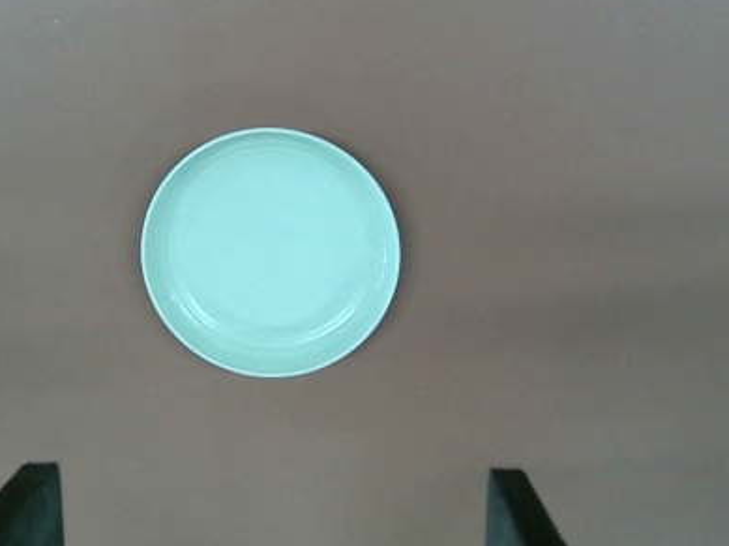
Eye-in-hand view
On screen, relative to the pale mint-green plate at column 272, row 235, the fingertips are lower.
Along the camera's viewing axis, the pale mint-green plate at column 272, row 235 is 57.4cm out.
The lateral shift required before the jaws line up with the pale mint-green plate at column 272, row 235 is 3.0cm to the left.
